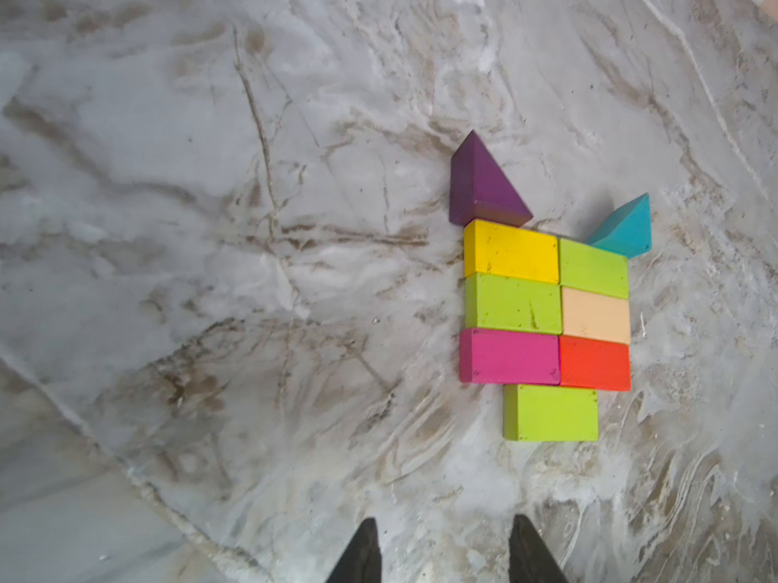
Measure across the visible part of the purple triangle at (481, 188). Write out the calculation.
Real span ≈ 3.6 cm
Opposite edges: (449, 210), (504, 173)
Apparent span = √((504 - 449)² + (210 - 173)²) = 66 px
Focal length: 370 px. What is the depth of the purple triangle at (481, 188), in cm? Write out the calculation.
Distance = focal length · real span / apparent span = 370 · 3.6 / 66 = 20.2 cm
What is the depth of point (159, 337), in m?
0.158
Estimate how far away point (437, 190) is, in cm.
22.5
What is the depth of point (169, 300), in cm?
16.1
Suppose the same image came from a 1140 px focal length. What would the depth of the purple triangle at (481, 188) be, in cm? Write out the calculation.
Distance = focal length · real span / apparent span = 1140 · 3.6 / 66 = 62.2 cm
